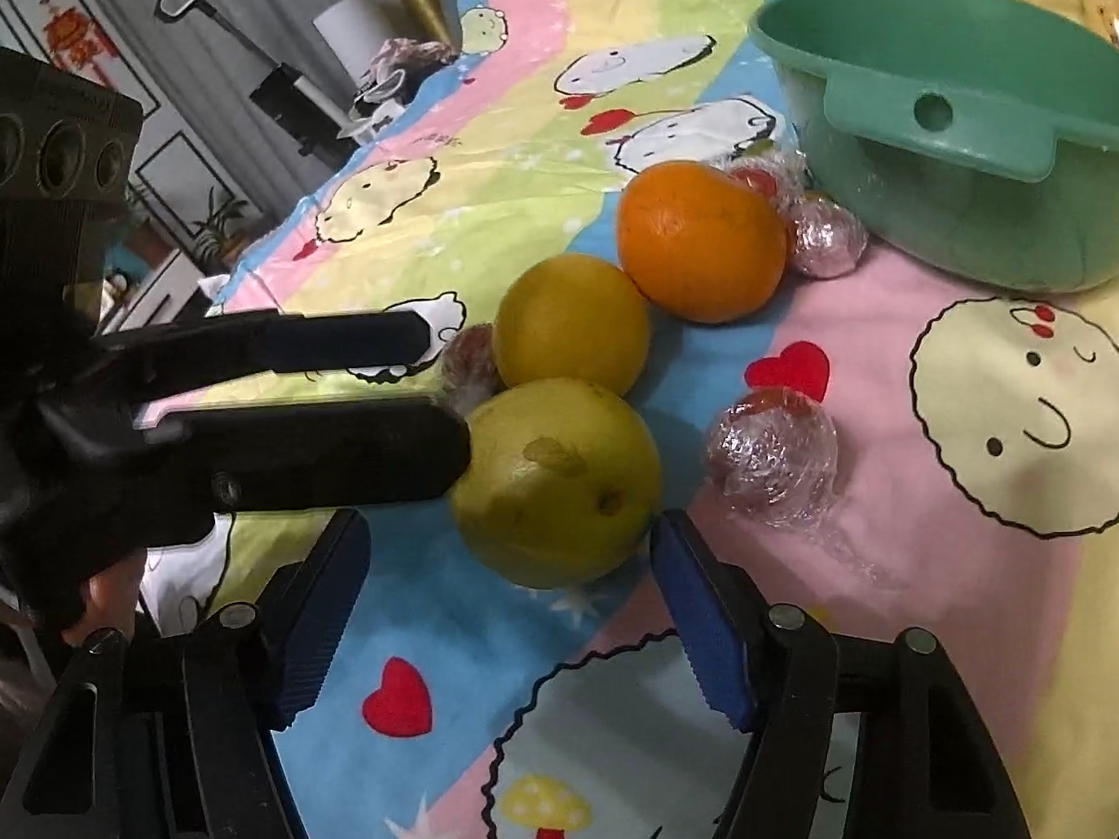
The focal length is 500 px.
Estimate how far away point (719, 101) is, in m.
0.28
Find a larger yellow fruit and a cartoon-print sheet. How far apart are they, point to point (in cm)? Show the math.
Larger yellow fruit: pixel (560, 491), depth ≈ 10.4 cm
Cartoon-print sheet: pixel (487, 734), depth ≈ 11.1 cm
Gap in the image plane ≈ 7.3 cm
Depth gap = 11.1 − 10.4 = 0.7 cm
Distance = √(gap in the image plane² + depth gap²) = √(7.3² + 0.7²) = 7.3 cm
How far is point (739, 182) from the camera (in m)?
0.15
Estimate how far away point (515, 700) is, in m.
0.12
